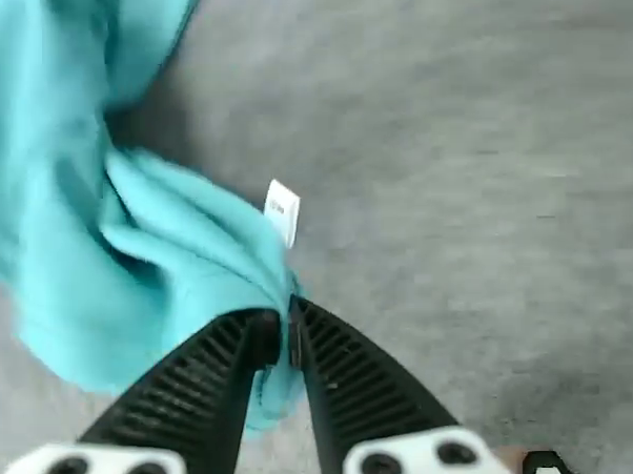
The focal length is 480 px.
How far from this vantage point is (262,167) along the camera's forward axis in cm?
22.4

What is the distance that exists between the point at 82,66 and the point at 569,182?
21.3cm

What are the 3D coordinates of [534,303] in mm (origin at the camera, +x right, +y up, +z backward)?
(105, -32, -236)

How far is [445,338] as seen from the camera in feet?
0.800

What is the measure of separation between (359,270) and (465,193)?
0.201 ft

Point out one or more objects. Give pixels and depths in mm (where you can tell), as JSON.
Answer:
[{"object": "grey table", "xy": [482, 138], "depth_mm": 214}, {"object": "teal shirt", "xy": [94, 190]}]

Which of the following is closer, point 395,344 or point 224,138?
point 224,138

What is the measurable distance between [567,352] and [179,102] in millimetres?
222

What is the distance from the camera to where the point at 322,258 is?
0.236 m

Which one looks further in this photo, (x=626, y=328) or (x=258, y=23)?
(x=626, y=328)

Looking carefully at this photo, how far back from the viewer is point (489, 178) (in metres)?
0.219

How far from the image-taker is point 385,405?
89mm

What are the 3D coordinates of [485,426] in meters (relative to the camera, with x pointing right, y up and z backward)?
(0.088, -0.099, -0.256)

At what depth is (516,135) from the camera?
0.698ft

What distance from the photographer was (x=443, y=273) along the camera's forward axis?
0.768 feet

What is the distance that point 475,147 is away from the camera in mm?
215

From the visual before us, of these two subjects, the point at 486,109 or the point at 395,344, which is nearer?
the point at 486,109
